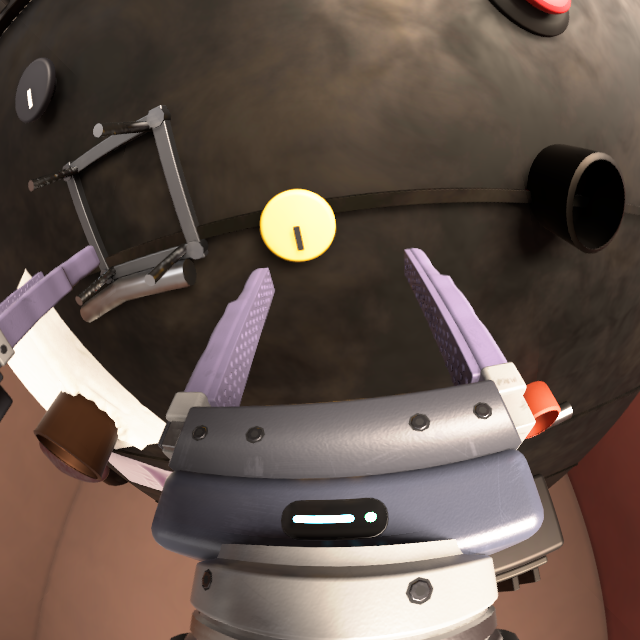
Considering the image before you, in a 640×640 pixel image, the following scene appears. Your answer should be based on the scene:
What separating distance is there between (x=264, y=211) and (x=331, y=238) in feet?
0.18

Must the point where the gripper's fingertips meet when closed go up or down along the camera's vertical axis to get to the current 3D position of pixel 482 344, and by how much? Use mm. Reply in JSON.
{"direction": "down", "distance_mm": 38}

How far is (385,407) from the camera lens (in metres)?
0.06

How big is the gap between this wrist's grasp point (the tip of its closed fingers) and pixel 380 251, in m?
0.09

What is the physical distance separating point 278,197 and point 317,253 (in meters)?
0.05

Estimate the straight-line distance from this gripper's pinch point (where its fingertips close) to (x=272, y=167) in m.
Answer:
0.11

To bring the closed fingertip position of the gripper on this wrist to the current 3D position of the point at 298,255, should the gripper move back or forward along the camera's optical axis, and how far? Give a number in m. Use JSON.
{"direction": "forward", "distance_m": 0.055}

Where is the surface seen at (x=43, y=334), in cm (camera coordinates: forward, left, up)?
(32.0, 48.7, -2.6)

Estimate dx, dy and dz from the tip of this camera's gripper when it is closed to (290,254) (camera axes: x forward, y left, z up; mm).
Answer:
(55, 34, 23)

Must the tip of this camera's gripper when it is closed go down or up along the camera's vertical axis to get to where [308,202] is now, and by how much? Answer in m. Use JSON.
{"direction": "up", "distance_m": 0.057}

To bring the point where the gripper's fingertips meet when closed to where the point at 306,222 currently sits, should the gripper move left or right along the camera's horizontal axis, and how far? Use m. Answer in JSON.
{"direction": "left", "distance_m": 0.021}

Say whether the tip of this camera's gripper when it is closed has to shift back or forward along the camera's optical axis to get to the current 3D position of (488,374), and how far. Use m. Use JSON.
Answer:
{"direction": "back", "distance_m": 0.094}

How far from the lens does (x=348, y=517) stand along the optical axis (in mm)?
40

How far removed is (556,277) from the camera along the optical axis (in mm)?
239

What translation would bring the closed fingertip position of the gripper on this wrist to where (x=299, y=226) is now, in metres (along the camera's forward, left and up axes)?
(0.041, 0.026, 0.042)

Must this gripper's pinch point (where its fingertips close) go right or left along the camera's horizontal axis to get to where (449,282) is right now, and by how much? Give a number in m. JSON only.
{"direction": "right", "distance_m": 0.049}

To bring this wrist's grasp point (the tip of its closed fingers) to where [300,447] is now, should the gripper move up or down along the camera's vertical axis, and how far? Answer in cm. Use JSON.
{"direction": "down", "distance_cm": 5.7}

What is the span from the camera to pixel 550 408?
299mm

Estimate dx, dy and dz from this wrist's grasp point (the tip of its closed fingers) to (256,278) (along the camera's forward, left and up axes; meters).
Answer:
(-0.012, 0.046, -0.007)

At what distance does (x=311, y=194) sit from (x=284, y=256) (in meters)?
0.06
